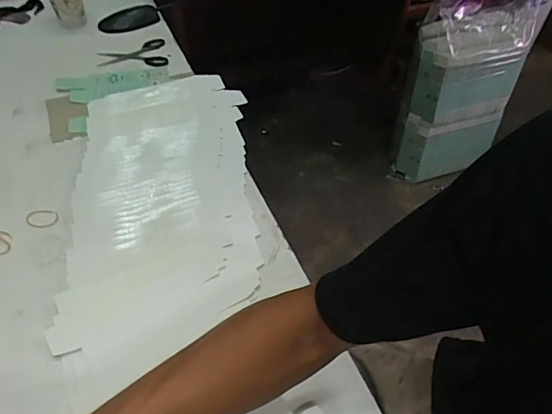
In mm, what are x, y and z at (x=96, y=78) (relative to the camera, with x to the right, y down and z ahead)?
(-363, -258, 911)

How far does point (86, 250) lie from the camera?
1.962 feet

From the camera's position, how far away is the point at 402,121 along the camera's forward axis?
1613 mm

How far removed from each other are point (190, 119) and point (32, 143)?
276 millimetres

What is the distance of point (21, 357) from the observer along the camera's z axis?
51.2 cm

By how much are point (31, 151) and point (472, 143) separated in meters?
1.460

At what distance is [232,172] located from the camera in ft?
2.365

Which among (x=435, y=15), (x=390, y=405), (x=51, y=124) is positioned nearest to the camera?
(x=390, y=405)

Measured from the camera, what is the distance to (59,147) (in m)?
0.780

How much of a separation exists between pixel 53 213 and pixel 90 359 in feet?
0.855

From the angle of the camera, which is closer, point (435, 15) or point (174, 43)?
point (174, 43)

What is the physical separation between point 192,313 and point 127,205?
0.686ft

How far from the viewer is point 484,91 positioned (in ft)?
4.956

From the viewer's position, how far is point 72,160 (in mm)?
745

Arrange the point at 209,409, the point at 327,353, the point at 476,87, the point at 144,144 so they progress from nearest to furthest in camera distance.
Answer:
the point at 209,409 < the point at 327,353 < the point at 144,144 < the point at 476,87

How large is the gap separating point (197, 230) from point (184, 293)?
0.315 feet

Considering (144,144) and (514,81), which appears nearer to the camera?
(144,144)

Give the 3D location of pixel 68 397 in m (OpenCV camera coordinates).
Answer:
(-0.233, 0.215, 0.487)

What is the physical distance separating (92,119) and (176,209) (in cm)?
27.4

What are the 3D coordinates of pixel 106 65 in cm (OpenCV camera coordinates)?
(-35.7, -29.5, 95.2)

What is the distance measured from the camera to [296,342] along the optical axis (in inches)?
14.70

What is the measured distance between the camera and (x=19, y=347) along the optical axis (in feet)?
1.703

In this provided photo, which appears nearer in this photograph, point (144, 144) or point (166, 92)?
point (144, 144)
